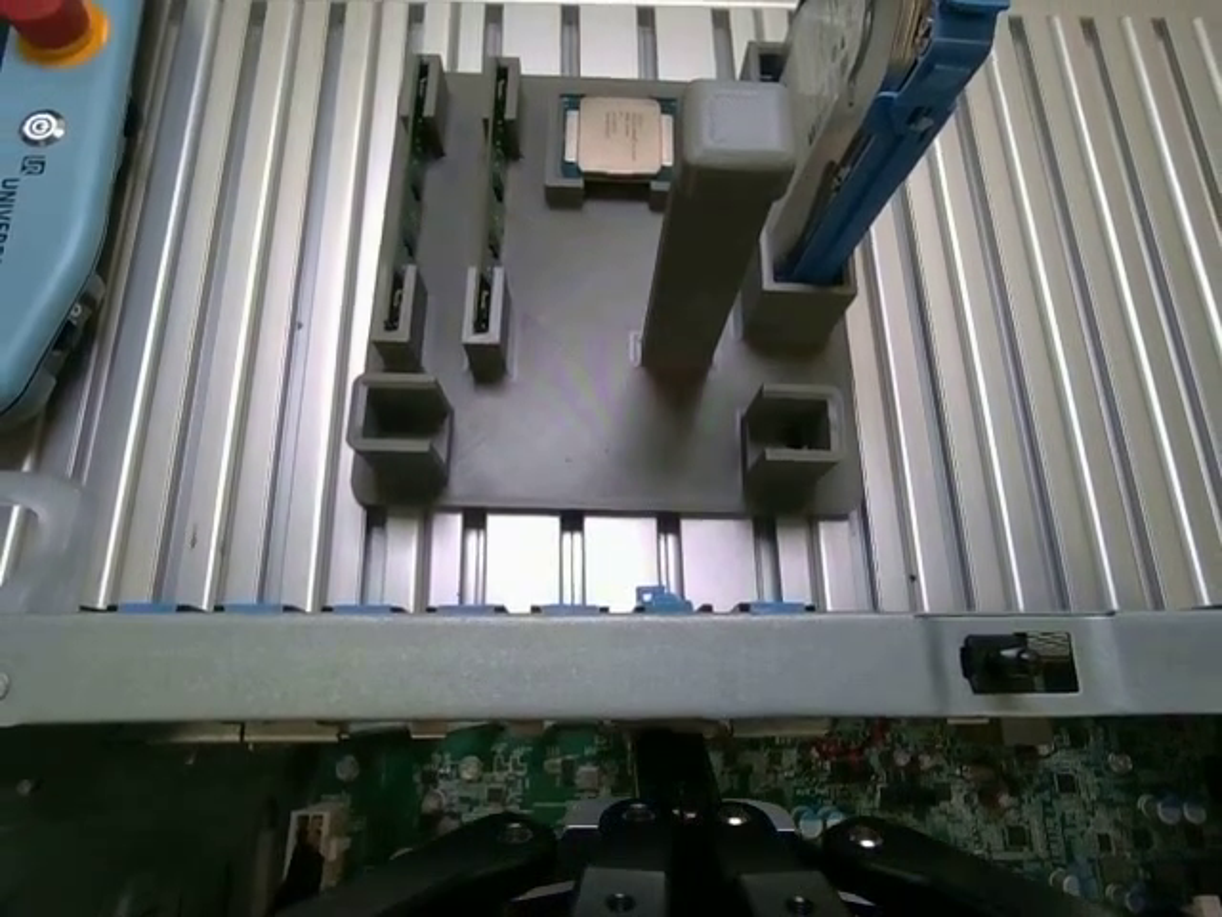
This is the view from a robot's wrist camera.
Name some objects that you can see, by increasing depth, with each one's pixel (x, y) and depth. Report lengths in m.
green circuit board: [1119, 812]; 0.259 m
silver CPU chip: [604, 136]; 0.343 m

